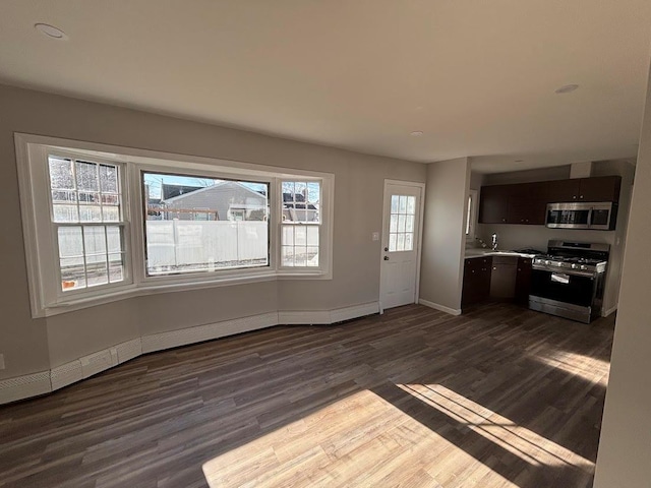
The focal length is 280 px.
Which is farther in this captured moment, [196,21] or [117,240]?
[117,240]

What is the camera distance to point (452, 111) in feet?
8.00

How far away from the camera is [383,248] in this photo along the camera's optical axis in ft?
14.9

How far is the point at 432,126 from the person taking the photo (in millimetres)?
2844

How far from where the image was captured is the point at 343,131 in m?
3.11

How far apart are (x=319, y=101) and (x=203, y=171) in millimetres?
1814

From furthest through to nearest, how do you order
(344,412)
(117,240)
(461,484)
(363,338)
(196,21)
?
(363,338)
(117,240)
(344,412)
(461,484)
(196,21)

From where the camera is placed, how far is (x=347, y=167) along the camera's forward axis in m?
3.98

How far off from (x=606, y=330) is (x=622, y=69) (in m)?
3.91

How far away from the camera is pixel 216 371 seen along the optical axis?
278 centimetres

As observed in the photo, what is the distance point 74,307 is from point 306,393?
2256mm

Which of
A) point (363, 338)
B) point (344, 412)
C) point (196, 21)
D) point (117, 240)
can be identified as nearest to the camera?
point (196, 21)

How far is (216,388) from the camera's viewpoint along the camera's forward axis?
98.9 inches

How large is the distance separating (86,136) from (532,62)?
3.44 meters

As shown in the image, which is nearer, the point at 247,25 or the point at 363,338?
the point at 247,25

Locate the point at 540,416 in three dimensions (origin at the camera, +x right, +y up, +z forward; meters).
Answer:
(1.75, -1.40, 2.24)

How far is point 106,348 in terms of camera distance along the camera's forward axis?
275 cm

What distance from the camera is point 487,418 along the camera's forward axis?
2199mm

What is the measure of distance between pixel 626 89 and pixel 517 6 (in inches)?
57.0

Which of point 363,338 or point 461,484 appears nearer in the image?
point 461,484

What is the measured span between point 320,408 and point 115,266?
253cm

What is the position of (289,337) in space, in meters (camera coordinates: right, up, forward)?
(-0.47, -1.21, 3.57)

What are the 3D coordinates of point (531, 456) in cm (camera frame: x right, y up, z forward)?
(139, -143, 185)
